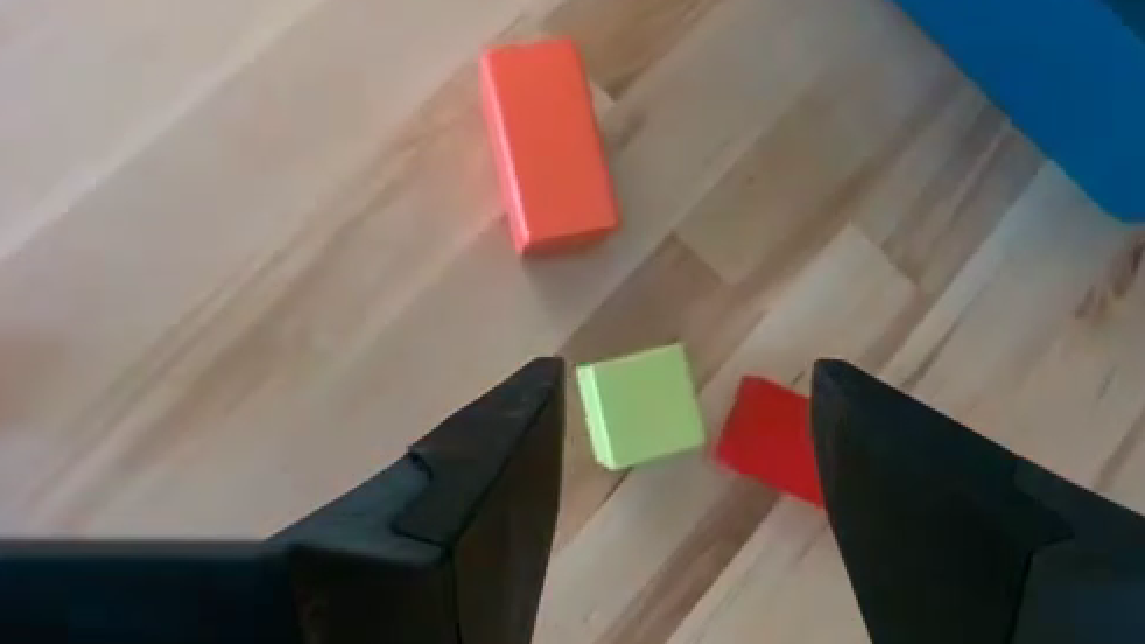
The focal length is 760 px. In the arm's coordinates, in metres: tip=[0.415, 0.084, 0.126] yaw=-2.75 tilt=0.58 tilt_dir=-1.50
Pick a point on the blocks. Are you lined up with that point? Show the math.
Blocks: pixel (546, 143)
Spot straight below the gripper: (595, 406)
Gap right in the picture ≈ -0.015 m
Gap up in the picture ≈ 0.076 m
Picture right, in the arm's axes = (cos(yaw), sin(yaw)) = (cos(-2.75), sin(-2.75)) = (-0.924, -0.382)
Picture up, in the arm's axes = (-sin(yaw), cos(yaw)) = (0.382, -0.924)
Move = gap right × picture right + gap up × picture up = -0.015 × (-0.924, -0.382) + 0.076 × (0.382, -0.924) = (0.043, -0.064) m
Target = tip + move = (0.415, 0.084) + (0.043, -0.064) = (0.458, 0.020) m
Length of the move = √(0.043² + (-0.064)²) = 0.077 m
Lined up (within 0.02 m)? 0.077 ≥ 0.02, so no
